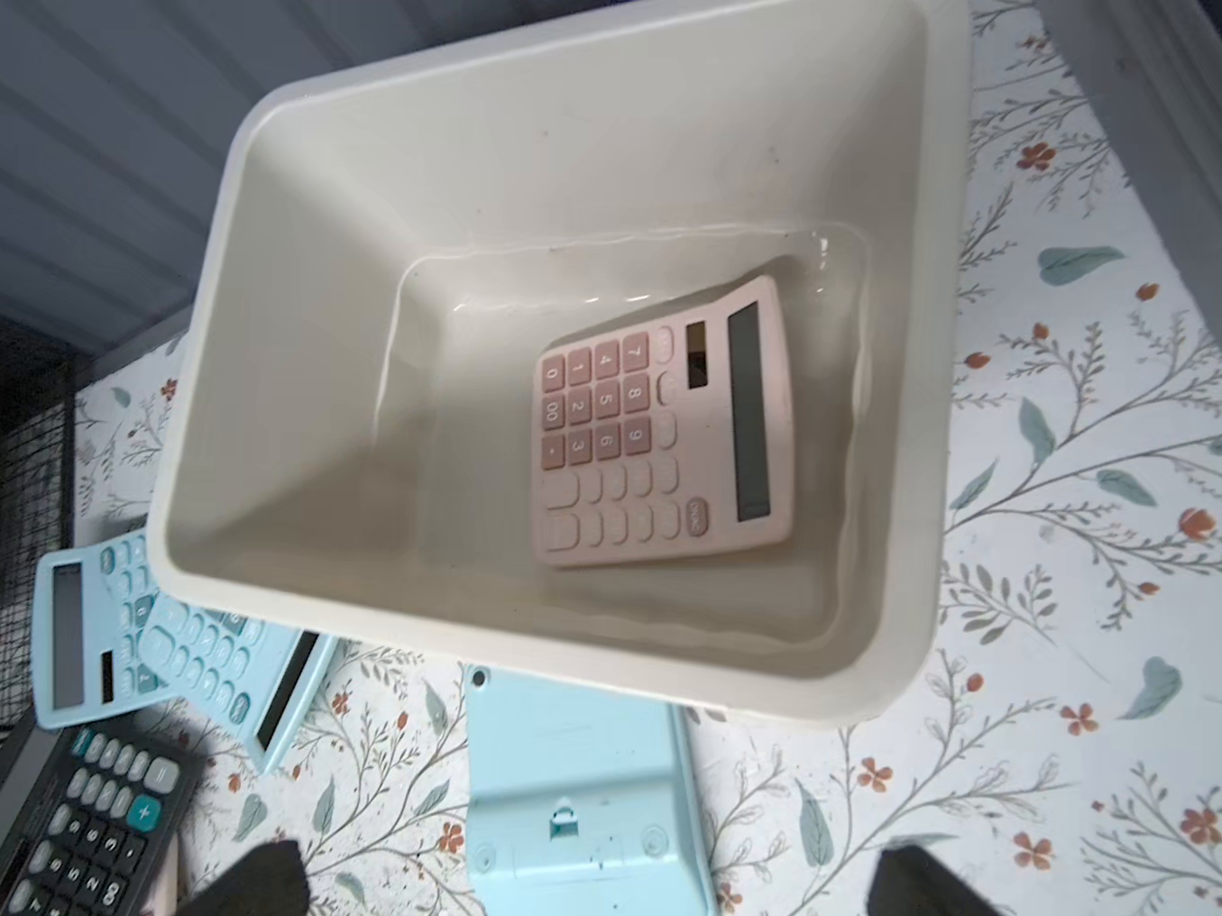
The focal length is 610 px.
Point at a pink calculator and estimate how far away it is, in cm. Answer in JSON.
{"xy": [664, 399], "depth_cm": 31.3}
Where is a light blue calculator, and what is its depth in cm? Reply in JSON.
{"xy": [243, 666], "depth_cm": 38.5}
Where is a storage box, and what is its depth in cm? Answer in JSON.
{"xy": [478, 196], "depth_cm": 30.0}
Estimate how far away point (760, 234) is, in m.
0.291
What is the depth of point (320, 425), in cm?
31.7
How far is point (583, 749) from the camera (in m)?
0.307
